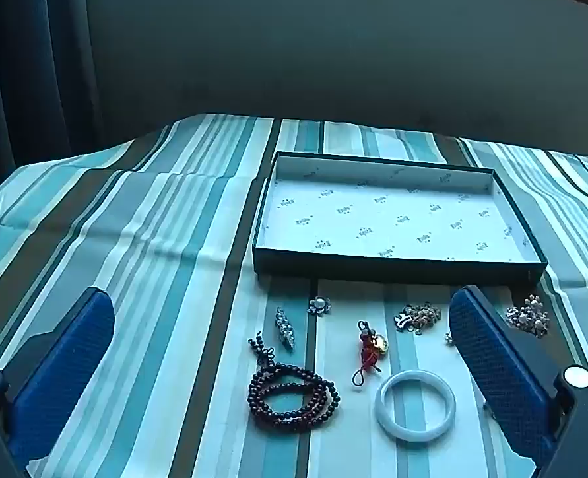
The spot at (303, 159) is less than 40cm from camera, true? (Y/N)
N
